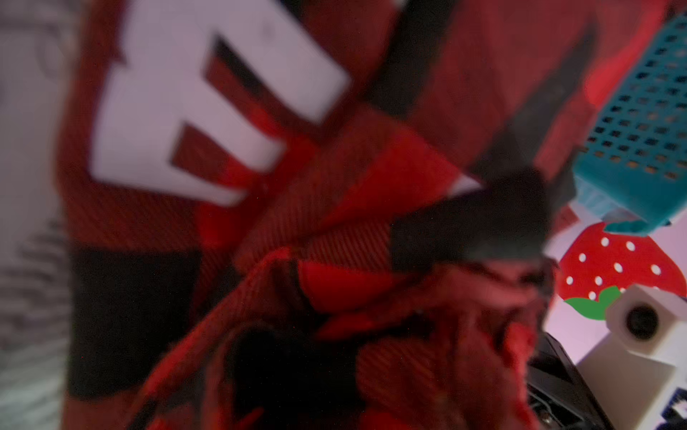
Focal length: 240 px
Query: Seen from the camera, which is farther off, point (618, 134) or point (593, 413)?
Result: point (618, 134)
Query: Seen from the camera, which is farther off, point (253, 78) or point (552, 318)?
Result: point (552, 318)
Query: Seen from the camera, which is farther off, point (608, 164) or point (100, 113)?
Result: point (608, 164)
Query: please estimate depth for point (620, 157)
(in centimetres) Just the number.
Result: 24.2
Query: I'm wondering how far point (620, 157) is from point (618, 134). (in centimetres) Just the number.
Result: 2.3
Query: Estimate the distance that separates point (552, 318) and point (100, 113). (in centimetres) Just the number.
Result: 72.9
